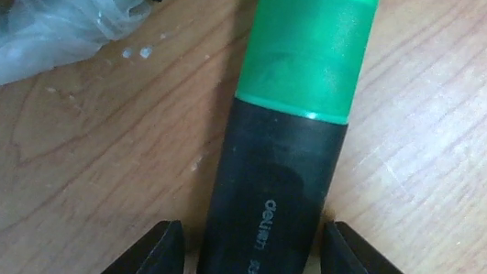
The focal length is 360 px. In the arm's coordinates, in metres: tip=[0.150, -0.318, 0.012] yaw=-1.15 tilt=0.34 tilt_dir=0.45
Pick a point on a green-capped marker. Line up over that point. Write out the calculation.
Green-capped marker: at (300, 123)
Where the gripper would land: (253, 243)
Offset right in the image ≈ 0.010 m
Offset up in the image ≈ 0.034 m
Image right, in the arm's axes = (cos(yaw), sin(yaw)) = (cos(-1.15), sin(-1.15)) = (0.408, -0.913)
Image up, in the arm's axes = (-sin(yaw), cos(yaw)) = (0.913, 0.408)
Move = offset right × image right + offset up × image up = 0.010 × (0.408, -0.913) + 0.034 × (0.913, 0.408) = (0.035, 0.005) m
Goal = tip + move = (0.150, -0.318) + (0.035, 0.005) = (0.185, -0.313) m
Length of the move = √(0.035² + 0.005²) = 0.035 m
Lined up to begin with (within 0.02 m)? 0.035 ≥ 0.02, so no
